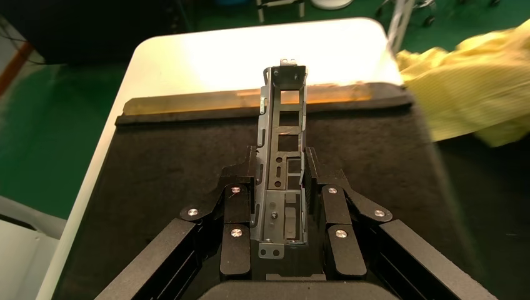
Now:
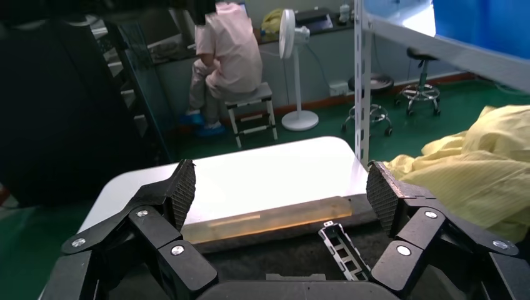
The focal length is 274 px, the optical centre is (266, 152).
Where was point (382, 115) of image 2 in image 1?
[427, 0]
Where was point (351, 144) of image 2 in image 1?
[386, 29]
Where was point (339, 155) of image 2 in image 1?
[370, 40]
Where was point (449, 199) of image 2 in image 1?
[467, 97]
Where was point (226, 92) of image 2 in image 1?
out of view
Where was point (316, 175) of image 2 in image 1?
[342, 59]
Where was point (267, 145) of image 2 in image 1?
[292, 22]
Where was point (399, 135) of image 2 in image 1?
[440, 26]
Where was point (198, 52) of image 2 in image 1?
out of view
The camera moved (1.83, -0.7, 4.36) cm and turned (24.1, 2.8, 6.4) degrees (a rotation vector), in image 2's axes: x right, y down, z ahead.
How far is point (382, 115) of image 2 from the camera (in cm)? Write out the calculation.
Match in image 1: (427, 0)
Lens distortion: small
Without the rotation = (427, 0) rotated by (-24.1, -2.8, -6.4) degrees = (381, 117)
Parallax in y = 117 - 115 = 2 px, too small to triangulate
Estimated depth ~ 219.6 cm
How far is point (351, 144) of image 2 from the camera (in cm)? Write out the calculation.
Match in image 1: (386, 29)
Lens distortion: small
Without the rotation = (386, 29) rotated by (-24.1, -2.8, -6.4) degrees = (353, 142)
Parallax in x = 353 - 351 = 2 px, too small to triangulate
Estimated depth ~ 205.3 cm
